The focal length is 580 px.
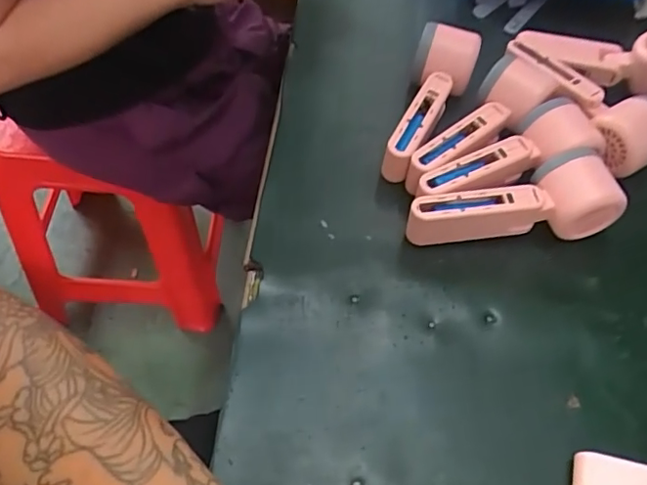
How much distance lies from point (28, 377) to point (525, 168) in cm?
38.5

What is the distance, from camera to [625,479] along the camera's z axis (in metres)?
0.355

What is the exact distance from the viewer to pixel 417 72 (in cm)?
53.7

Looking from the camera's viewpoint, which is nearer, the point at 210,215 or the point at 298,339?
the point at 298,339

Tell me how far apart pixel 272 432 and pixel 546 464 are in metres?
0.184

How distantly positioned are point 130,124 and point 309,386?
0.456 metres

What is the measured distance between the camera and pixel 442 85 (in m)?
0.494

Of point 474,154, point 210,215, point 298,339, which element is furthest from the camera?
point 210,215

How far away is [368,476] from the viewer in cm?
37.4

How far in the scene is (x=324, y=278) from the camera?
0.451 meters

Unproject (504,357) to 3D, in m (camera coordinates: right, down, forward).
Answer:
(0.133, 0.085, 0.425)

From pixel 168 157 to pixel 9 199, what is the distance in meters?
0.301

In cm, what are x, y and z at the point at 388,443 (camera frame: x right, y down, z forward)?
(4.4, 13.5, 38.8)

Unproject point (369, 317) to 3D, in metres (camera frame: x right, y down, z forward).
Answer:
(0.035, 0.056, 0.433)

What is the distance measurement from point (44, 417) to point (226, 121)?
0.522m

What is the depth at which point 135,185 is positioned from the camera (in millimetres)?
814

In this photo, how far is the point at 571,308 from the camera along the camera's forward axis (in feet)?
1.452

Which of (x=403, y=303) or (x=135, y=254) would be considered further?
(x=135, y=254)

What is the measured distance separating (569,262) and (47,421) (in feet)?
1.264

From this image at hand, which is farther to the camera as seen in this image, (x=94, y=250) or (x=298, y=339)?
(x=94, y=250)

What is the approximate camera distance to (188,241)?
1.033m

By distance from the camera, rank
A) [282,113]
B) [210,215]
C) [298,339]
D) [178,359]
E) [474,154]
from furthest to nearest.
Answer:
1. [178,359]
2. [210,215]
3. [282,113]
4. [474,154]
5. [298,339]

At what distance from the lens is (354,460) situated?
382 mm
